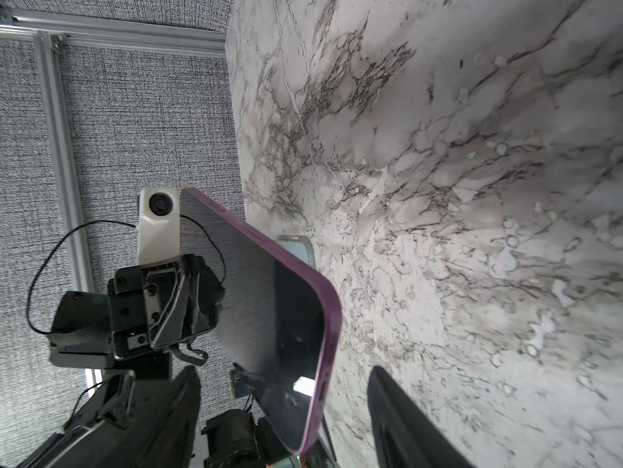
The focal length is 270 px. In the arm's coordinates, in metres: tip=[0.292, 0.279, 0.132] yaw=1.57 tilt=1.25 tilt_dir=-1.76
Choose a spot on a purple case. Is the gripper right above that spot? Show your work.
Purple case: pixel (315, 406)
Going straight down, the gripper lands at: (503, 315)
Gap right in the picture ≈ 0.005 m (as if seen from straight overhead; perspective puts the point's pixel left of the landing spot)
Gap up in the picture ≈ -0.009 m
Picture right, in the arm's axes = (cos(yaw), sin(yaw)) = (cos(1.57), sin(1.57)) = (0.001, 1.000)
Picture up, in the arm's axes = (-sin(yaw), cos(yaw)) = (-1.000, 0.001)
Move = gap right × picture right + gap up × picture up = 0.005 × (0.001, 1.000) + (-0.009) × (-1.000, 0.001) = (0.009, 0.005) m
Goal = tip + move = (0.292, 0.279) + (0.009, 0.005) = (0.301, 0.284) m
Distance to move = √(0.009² + 0.005²) = 0.010 m
Lined up (within 0.02 m)? 0.010 < 0.02, so yes
